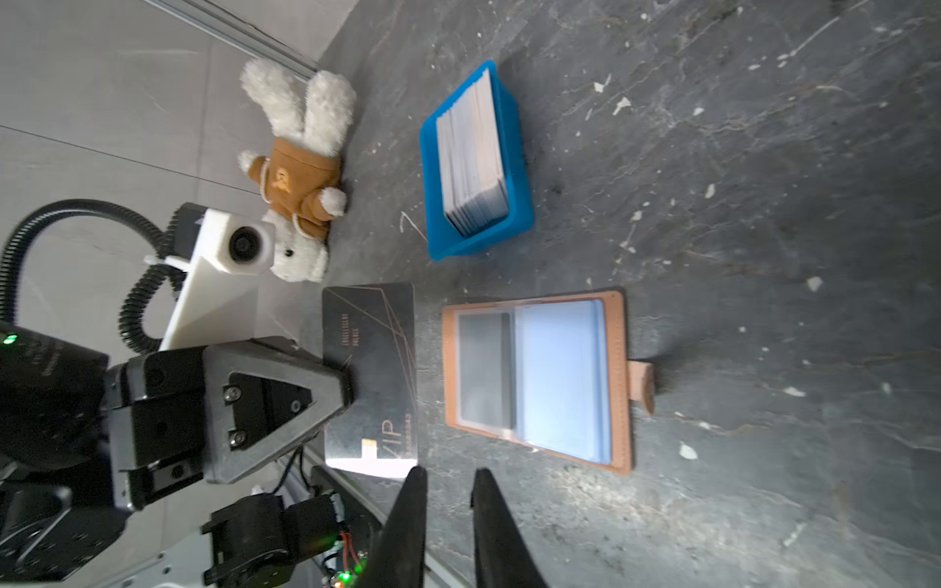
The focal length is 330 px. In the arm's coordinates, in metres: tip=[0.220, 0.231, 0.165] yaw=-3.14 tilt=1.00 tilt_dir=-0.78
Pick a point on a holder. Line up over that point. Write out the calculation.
Holder: at (619, 387)
Where the gripper would land: (637, 414)
Offset right in the picture ≈ -0.006 m
Offset up in the picture ≈ 0.015 m
Picture right, in the arm's axes = (cos(yaw), sin(yaw)) = (cos(-3.14), sin(-3.14)) = (-1.000, -0.002)
Picture up, in the arm's axes = (-sin(yaw), cos(yaw)) = (0.002, -1.000)
Move = offset right × picture right + offset up × picture up = -0.006 × (-1.000, -0.002) + 0.015 × (0.002, -1.000) = (0.006, -0.015) m
New position = tip + move = (0.220, 0.231) + (0.006, -0.015) = (0.226, 0.216) m
Length of the move = √(0.006² + (-0.015)²) = 0.016 m
Lined up before the move (within 0.02 m)? 0.016 < 0.02, so yes
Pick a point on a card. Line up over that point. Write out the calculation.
Card: at (371, 366)
Where the gripper would land: (637, 414)
Offset right in the picture ≈ -0.068 m
Offset up in the picture ≈ 0.029 m
Picture right, in the arm's axes = (cos(yaw), sin(yaw)) = (cos(-3.14), sin(-3.14)) = (-1.000, -0.002)
Picture up, in the arm's axes = (-sin(yaw), cos(yaw)) = (0.002, -1.000)
Move = offset right × picture right + offset up × picture up = -0.068 × (-1.000, -0.002) + 0.029 × (0.002, -1.000) = (0.068, -0.029) m
New position = tip + move = (0.220, 0.231) + (0.068, -0.029) = (0.288, 0.202) m
Length of the move = √(0.068² + (-0.029)²) = 0.074 m
Lined up before the move (within 0.02 m)? 0.074 ≥ 0.02, so no
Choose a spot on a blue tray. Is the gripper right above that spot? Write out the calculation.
Blue tray: at (520, 168)
Where the gripper would land: (637, 414)
Offset right in the picture ≈ -0.061 m
Offset up in the picture ≈ 0.168 m
Picture right, in the arm's axes = (cos(yaw), sin(yaw)) = (cos(-3.14), sin(-3.14)) = (-1.000, -0.002)
Picture up, in the arm's axes = (-sin(yaw), cos(yaw)) = (0.002, -1.000)
Move = offset right × picture right + offset up × picture up = -0.061 × (-1.000, -0.002) + 0.168 × (0.002, -1.000) = (0.061, -0.168) m
New position = tip + move = (0.220, 0.231) + (0.061, -0.168) = (0.281, 0.063) m
Length of the move = √(0.061² + (-0.168)²) = 0.179 m
Lined up (within 0.02 m)? 0.179 ≥ 0.02, so no
